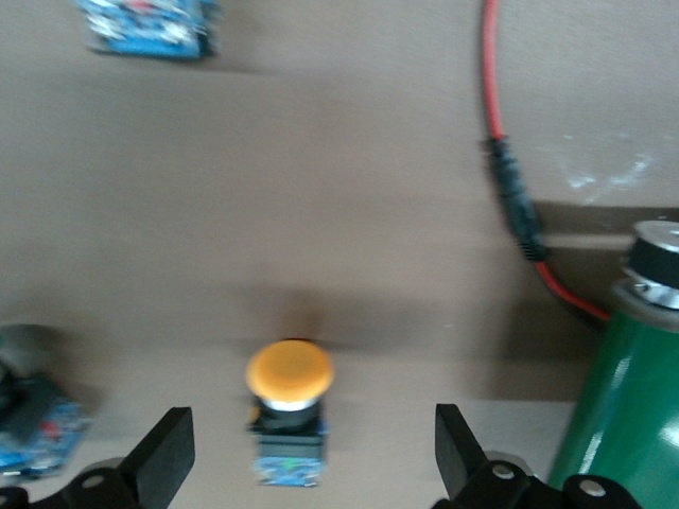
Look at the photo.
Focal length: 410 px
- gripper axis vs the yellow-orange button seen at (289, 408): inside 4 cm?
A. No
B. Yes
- B
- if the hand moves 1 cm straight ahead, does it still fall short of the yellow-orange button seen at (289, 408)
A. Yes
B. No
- A
